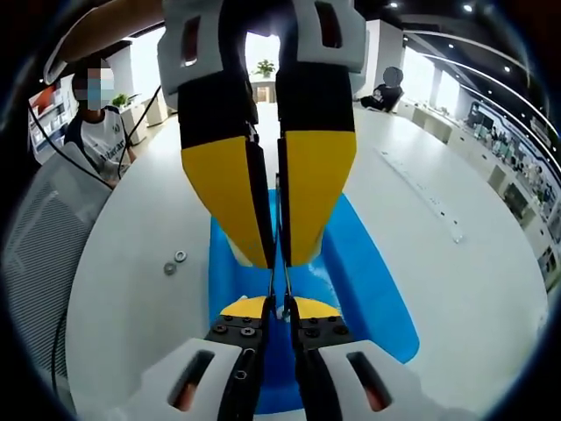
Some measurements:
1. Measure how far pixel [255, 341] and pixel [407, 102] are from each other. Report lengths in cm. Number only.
346.8
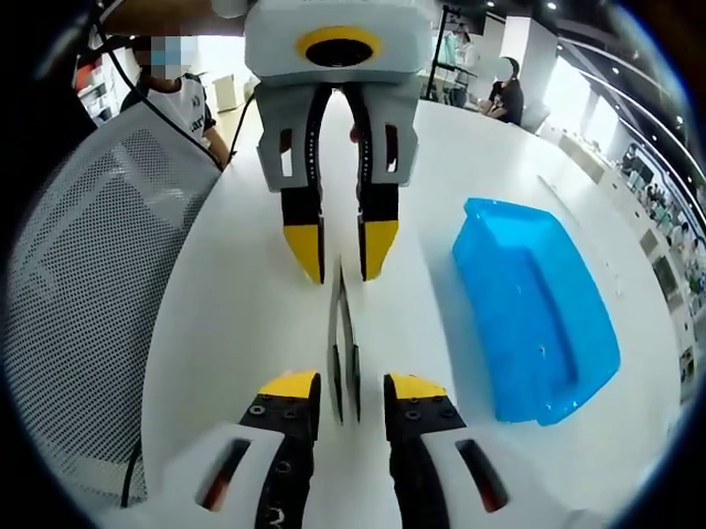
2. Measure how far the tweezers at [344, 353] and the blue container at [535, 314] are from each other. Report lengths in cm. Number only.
16.8
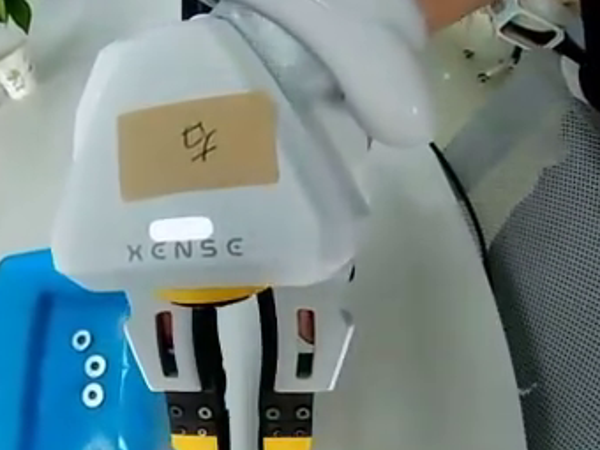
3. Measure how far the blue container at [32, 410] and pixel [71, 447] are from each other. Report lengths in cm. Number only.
4.4
